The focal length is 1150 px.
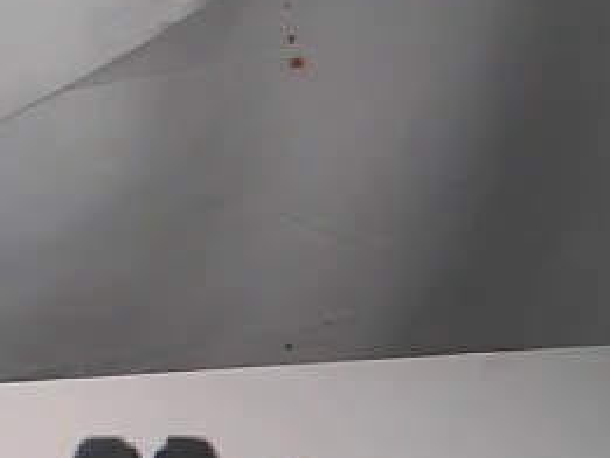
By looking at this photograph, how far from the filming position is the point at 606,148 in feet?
3.191

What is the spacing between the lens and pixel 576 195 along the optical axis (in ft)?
3.234

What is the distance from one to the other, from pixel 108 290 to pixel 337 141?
231mm

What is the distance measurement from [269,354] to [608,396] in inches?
15.23

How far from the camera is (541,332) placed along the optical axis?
3.368ft

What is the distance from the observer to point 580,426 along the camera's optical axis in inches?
25.29

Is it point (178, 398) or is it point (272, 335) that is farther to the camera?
point (272, 335)

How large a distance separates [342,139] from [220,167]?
0.100 meters

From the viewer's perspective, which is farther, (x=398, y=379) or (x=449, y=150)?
(x=449, y=150)

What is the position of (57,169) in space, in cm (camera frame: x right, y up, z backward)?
(-20.2, 5.0, -93.0)

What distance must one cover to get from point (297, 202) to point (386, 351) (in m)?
0.159

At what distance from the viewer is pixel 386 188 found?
968 mm

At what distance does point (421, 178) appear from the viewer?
968 millimetres

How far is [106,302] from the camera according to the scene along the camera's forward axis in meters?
0.980

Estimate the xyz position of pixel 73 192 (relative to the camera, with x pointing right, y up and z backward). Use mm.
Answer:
(-191, 31, -940)

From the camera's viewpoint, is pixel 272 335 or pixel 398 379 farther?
pixel 272 335

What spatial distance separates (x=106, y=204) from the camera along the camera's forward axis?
94.7 centimetres

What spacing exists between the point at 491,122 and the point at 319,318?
216 mm

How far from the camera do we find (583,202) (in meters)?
0.988

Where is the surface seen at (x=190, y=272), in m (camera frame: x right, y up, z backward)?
(-0.097, -0.037, -0.978)

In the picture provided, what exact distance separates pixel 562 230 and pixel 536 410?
1.169 feet
